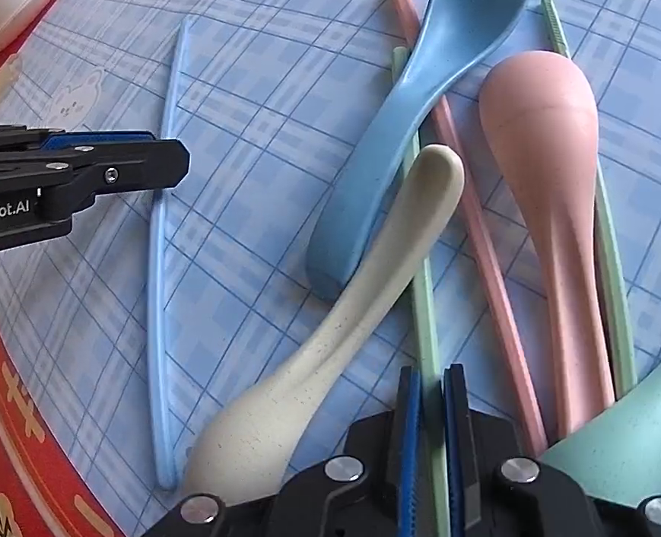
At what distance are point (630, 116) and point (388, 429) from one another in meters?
0.125

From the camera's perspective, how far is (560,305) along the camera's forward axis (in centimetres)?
11.5

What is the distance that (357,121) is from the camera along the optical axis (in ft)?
0.541

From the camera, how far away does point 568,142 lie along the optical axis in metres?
0.113

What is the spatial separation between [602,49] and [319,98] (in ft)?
0.360

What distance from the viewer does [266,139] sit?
180 mm

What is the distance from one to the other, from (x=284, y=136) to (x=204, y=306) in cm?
7.0

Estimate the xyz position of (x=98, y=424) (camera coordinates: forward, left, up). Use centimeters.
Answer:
(17.8, 10.4, -6.6)

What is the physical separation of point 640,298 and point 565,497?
0.249 feet

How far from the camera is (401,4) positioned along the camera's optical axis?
0.170m

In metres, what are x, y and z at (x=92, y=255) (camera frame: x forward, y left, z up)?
(0.205, 0.116, 0.006)

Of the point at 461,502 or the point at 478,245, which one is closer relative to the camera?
the point at 461,502

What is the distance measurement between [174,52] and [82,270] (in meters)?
0.122

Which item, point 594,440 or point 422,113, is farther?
point 422,113

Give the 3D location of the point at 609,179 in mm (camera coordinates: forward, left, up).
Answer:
(124, -85, 28)

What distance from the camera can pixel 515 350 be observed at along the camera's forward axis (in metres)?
0.118

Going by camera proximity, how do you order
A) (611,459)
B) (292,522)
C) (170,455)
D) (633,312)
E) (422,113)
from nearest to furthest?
1. (292,522)
2. (611,459)
3. (633,312)
4. (422,113)
5. (170,455)

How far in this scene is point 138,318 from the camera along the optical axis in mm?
181

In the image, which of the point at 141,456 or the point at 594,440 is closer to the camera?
the point at 594,440

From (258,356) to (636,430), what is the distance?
11.7 centimetres

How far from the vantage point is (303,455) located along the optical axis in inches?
5.47

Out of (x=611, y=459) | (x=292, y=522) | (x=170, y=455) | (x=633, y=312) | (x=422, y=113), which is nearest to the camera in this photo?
(x=292, y=522)

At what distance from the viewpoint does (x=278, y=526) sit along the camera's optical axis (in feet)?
0.216
